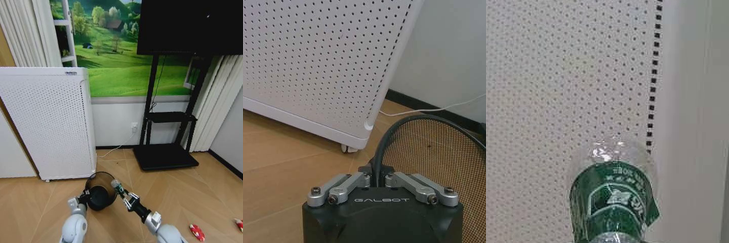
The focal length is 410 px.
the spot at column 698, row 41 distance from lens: 71 cm
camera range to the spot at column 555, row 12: 78 cm
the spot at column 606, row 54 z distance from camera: 70 cm
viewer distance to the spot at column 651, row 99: 65 cm
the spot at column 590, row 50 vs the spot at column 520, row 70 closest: the spot at column 590, row 50
